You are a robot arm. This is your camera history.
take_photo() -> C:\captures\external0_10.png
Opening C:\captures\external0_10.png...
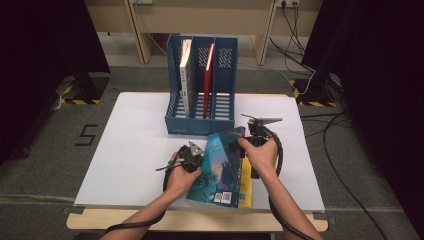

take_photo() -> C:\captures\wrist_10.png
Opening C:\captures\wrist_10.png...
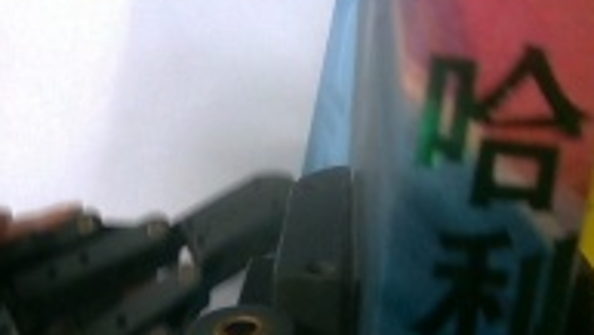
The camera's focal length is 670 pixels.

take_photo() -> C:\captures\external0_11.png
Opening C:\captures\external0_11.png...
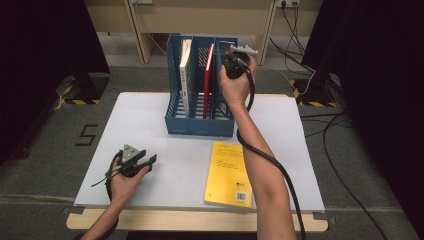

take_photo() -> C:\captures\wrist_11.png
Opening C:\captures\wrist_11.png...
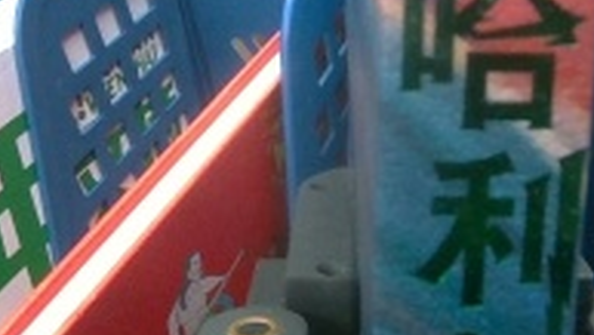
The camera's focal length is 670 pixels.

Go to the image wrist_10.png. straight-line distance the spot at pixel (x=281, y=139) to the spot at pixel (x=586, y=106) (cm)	20.9
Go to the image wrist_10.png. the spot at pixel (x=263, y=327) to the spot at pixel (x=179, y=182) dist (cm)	22.7
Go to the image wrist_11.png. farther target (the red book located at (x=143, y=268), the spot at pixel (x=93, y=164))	spot at pixel (x=93, y=164)
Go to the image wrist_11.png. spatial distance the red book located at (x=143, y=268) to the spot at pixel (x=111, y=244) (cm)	0.7
